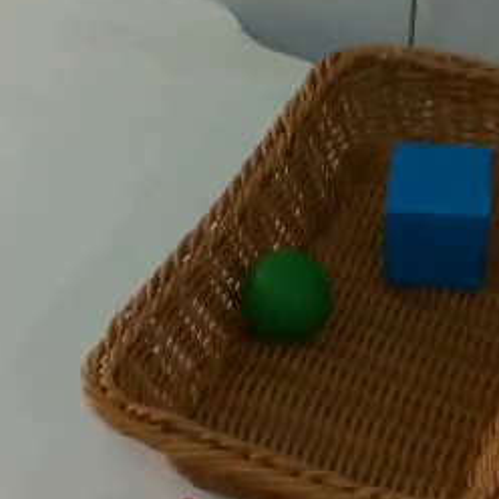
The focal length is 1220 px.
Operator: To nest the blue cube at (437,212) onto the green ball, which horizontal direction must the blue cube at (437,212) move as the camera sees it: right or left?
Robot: left
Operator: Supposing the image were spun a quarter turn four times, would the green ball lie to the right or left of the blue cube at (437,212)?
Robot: left
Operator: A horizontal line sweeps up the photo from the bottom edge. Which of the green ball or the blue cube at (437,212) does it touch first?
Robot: the green ball
